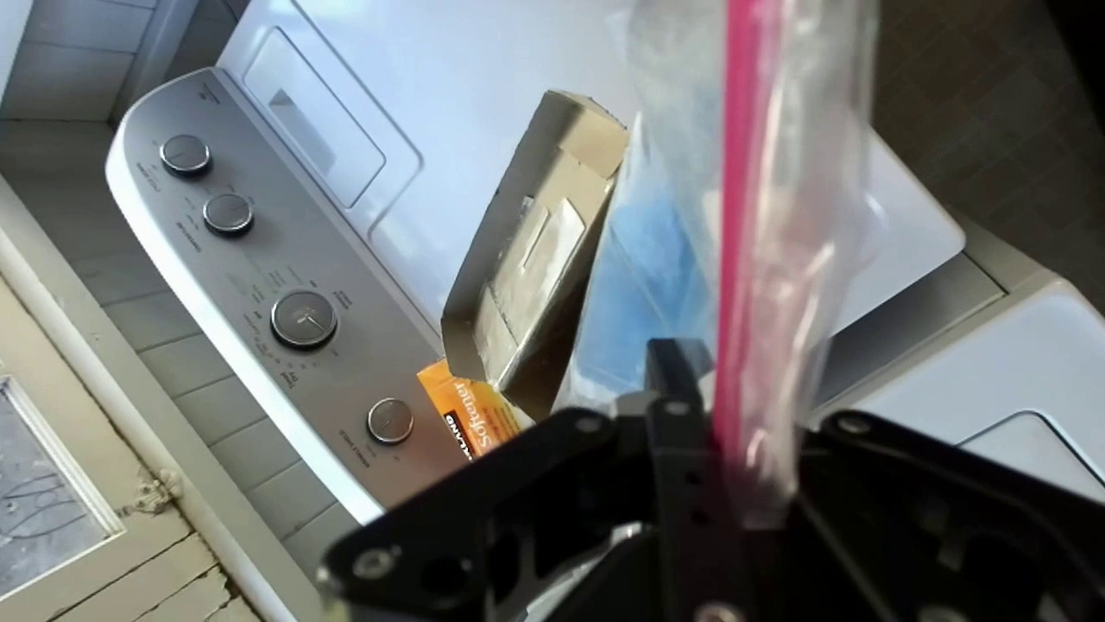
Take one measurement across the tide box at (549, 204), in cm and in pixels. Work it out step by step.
Physical size: about 24.1 cm
Edge pixels: (489, 384), (585, 97)
Size in the image = sqrt((585 - 489)^2 + (384 - 97)^2) = 303 px
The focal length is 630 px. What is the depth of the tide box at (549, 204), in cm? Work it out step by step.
Depth = focal length * physical size / size in the image = 630 * 24.1 / 303 = 50.1 cm
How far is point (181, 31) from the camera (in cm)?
94.0
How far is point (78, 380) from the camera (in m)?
0.805
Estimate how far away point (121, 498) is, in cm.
75.8
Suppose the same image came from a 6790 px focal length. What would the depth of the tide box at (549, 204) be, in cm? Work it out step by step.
Depth = focal length * physical size / size in the image = 6790 * 24.1 / 303 = 540.1 cm
